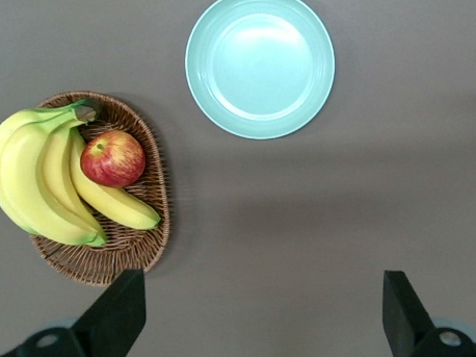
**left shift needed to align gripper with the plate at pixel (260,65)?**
Yep.

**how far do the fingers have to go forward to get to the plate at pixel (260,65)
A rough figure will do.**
Around 16 in to go.

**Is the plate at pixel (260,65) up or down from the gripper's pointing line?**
Go up.

